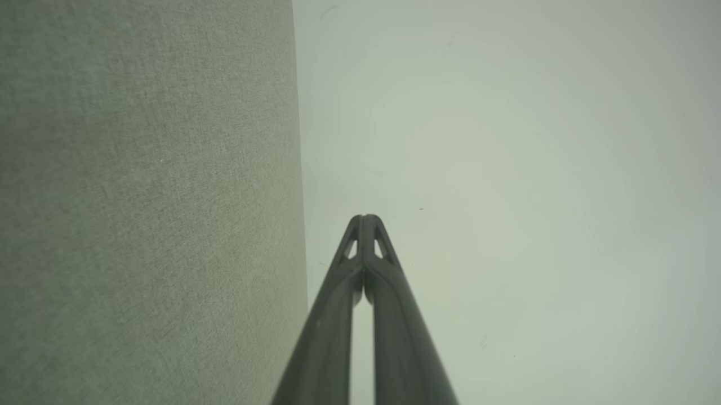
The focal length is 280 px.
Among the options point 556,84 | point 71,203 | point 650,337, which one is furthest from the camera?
point 650,337

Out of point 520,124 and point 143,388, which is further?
point 520,124

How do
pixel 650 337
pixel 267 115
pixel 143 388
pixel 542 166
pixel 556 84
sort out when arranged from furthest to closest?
pixel 650 337 → pixel 542 166 → pixel 556 84 → pixel 267 115 → pixel 143 388

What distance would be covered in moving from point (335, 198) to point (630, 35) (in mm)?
638

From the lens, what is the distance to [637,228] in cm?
56.4

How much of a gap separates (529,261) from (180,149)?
72.5 cm

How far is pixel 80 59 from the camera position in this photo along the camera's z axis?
93 mm

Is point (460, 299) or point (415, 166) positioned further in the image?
point (460, 299)

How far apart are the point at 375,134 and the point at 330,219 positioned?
239 mm

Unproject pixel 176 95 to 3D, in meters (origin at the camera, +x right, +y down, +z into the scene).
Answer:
(-0.091, -0.050, 0.135)

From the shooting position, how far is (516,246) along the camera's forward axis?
24.65 inches

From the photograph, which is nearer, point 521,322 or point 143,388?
point 143,388

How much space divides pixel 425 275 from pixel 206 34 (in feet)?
2.213

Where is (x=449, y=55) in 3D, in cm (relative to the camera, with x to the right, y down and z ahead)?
(17.3, -26.3, 51.1)

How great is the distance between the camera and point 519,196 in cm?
58.6

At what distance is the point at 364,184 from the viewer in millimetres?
634

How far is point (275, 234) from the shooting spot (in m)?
0.268

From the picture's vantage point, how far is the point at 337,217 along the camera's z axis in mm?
678

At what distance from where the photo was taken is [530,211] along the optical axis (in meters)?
0.593

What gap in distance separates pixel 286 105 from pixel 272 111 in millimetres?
42

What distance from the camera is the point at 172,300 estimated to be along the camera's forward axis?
5.85 inches

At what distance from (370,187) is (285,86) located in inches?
15.45

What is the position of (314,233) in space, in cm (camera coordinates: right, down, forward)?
(-11.2, 9.8, 70.1)
